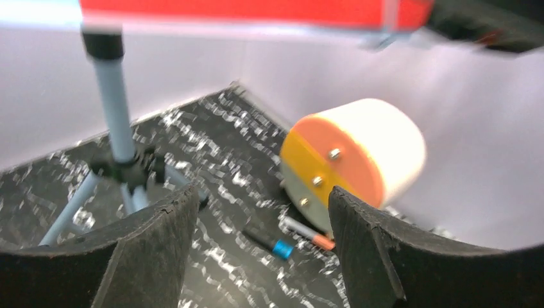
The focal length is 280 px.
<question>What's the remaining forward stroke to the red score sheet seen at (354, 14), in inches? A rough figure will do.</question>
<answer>Around 4 inches forward.</answer>
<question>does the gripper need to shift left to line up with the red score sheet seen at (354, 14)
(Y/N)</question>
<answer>N</answer>
